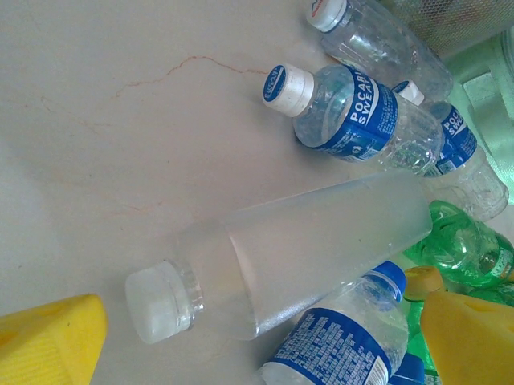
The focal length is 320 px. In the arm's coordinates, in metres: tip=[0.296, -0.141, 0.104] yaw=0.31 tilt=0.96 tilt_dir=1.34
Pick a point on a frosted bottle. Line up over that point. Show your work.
Frosted bottle: at (313, 240)
Going straight down, the gripper lands at: (196, 306)
Gap right in the picture ≈ 0.055 m
Gap up in the picture ≈ 0.031 m
Picture right, in the arm's axes = (cos(yaw), sin(yaw)) = (cos(0.31), sin(0.31)) = (0.952, 0.305)
Picture up, in the arm's axes = (-sin(yaw), cos(yaw)) = (-0.305, 0.952)
Move = gap right × picture right + gap up × picture up = 0.055 × (0.952, 0.305) + 0.031 × (-0.305, 0.952) = (0.043, 0.046) m
Target = tip + move = (0.296, -0.141) + (0.043, 0.046) = (0.339, -0.095) m
Length of the move = √(0.043² + 0.046²) = 0.063 m
Already lined up (within 0.02 m)? 0.063 ≥ 0.02, so no
